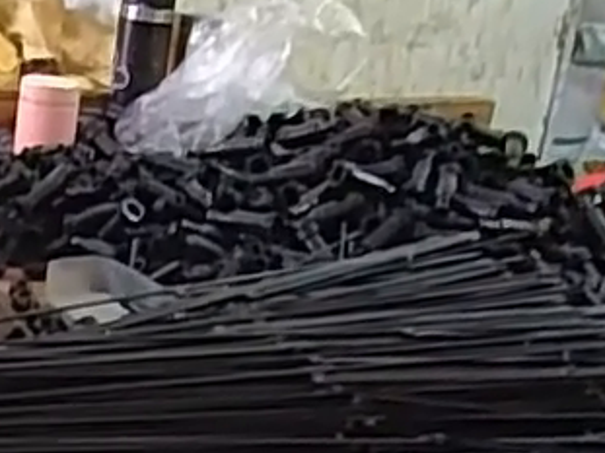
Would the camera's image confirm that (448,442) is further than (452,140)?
No

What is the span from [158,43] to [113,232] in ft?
1.38

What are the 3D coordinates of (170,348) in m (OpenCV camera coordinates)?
(-0.071, 0.066, 0.634)

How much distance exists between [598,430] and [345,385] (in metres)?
0.14

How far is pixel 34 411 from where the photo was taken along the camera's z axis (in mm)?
566

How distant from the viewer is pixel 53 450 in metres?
0.56

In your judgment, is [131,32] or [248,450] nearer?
[248,450]

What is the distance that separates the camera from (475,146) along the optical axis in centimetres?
103.8

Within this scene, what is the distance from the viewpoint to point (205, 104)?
4.109ft

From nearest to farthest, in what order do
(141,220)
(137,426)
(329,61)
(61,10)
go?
(137,426) < (141,220) < (329,61) < (61,10)

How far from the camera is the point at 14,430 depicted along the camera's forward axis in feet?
1.82

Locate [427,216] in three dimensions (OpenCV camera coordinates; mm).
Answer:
(98, -8, 955)

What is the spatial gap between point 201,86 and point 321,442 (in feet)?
2.32

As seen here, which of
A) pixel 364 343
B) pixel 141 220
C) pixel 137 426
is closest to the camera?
pixel 137 426

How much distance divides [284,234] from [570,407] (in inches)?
12.87

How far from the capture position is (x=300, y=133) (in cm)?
107.0

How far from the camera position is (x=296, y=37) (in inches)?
47.45

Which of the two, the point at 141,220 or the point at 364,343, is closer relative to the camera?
the point at 364,343

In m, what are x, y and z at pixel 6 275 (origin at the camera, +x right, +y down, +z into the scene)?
(-0.245, 0.041, 0.963)

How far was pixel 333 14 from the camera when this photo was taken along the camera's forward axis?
122.7 cm

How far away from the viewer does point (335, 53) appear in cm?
121.0

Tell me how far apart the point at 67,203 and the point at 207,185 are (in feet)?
0.41

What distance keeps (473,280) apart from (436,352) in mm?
129
